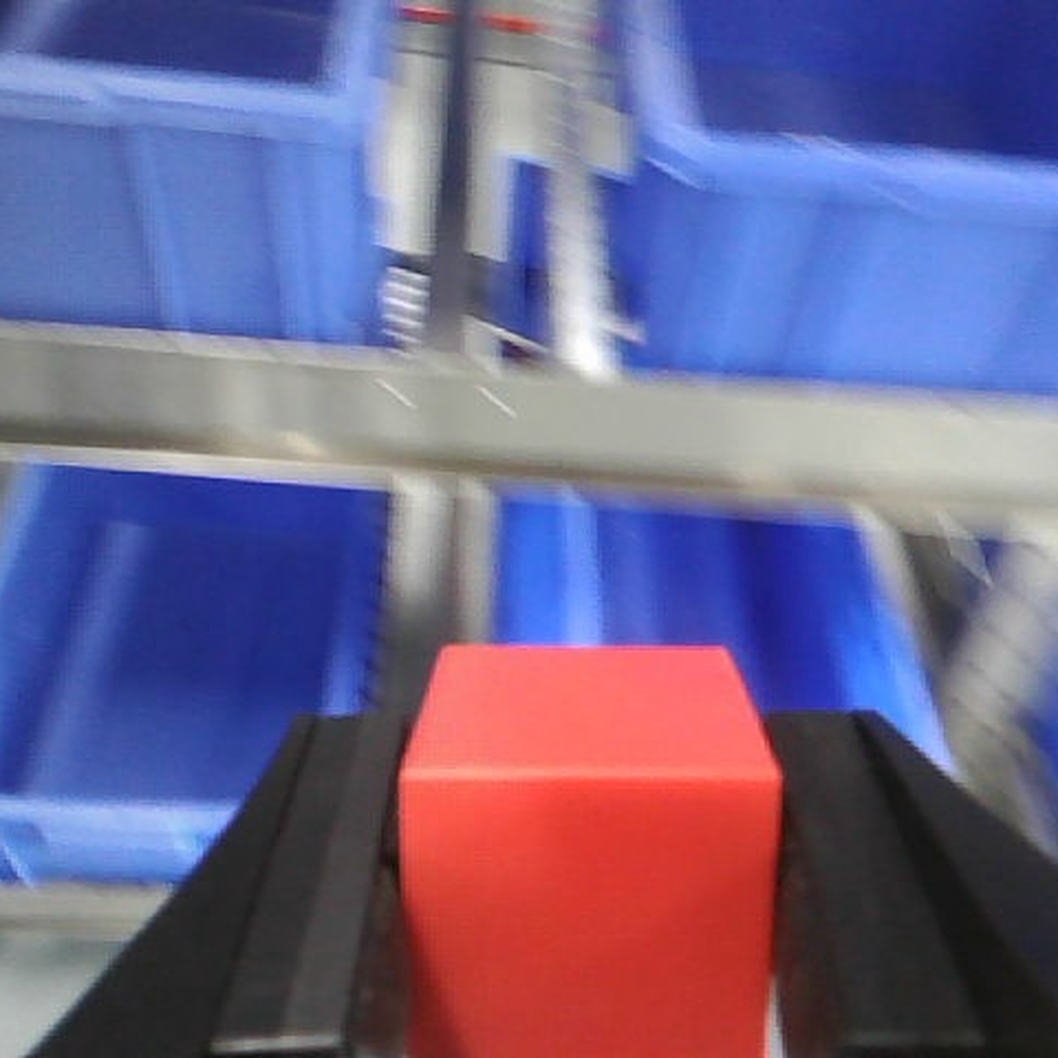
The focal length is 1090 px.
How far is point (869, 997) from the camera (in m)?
0.073
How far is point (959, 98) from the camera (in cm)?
98.5
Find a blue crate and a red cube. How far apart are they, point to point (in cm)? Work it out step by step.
Blue crate: at (146, 633), depth ≈ 109.8 cm
Red cube: at (591, 792), depth ≈ 9.2 cm
Difference across the image ≈ 45.1 cm
Depth difference = 109.8 - 9.2 = 100.6 cm
Total distance = √(difference across the image² + depth difference²) = √(45.1² + 100.6²) = 110.2 cm
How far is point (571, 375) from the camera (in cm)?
66.6
